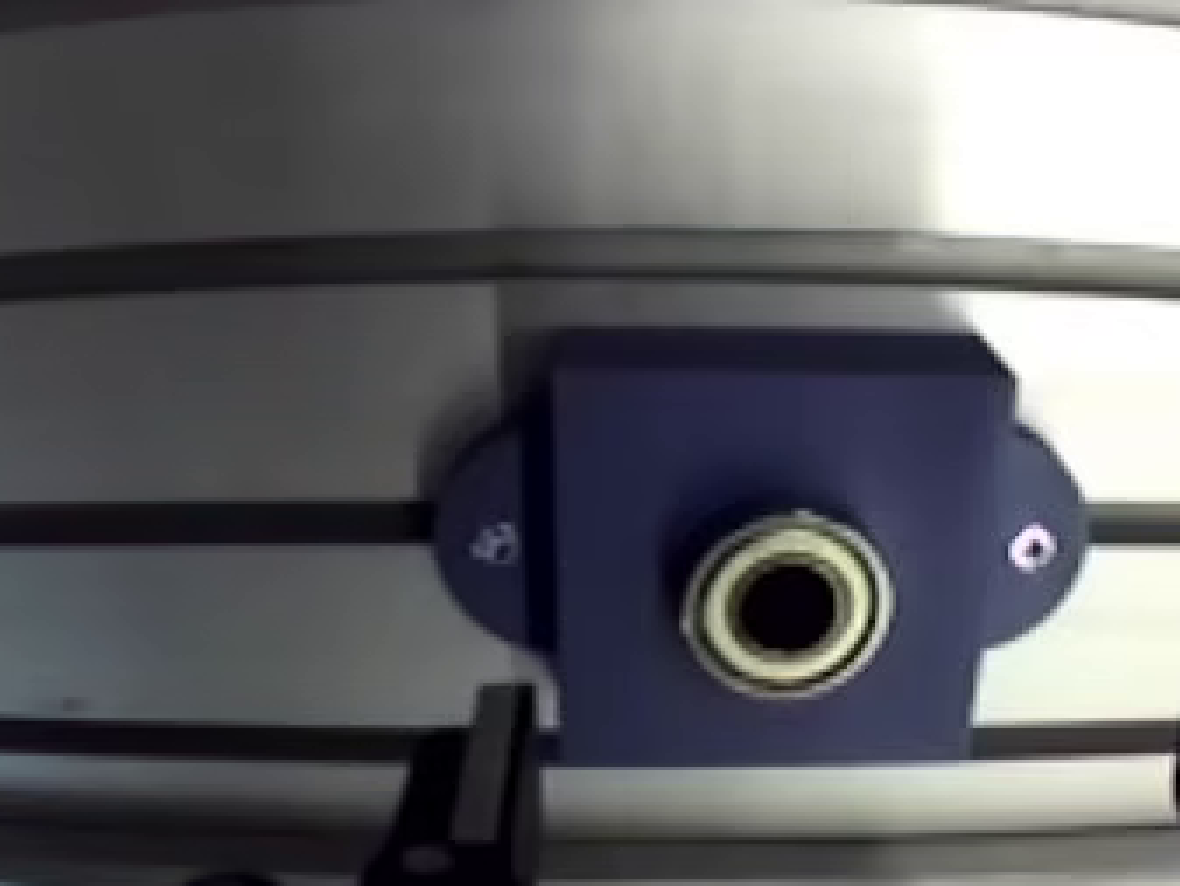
Q1. please estimate depth for the bearing @ (789, 600)
Measure in cm. Return JSON.
A1. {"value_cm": 22.2}

Q2. Along whichever side is longest, how long is the blue housing @ (660, 450) in cm? Return JSON.
A2. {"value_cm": 11.8}

Q3. Would the blue housing @ (660, 450) go between two walls 10cm apart? Return JSON.
A3. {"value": true}

Q4. Find the depth of the blue housing @ (660, 450). Measure in cm. Return JSON.
A4. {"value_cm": 21.3}

Q5. Distance, the bearing @ (789, 600) to the blue housing @ (660, 450) in cm? Return JSON.
A5. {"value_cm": 3.3}

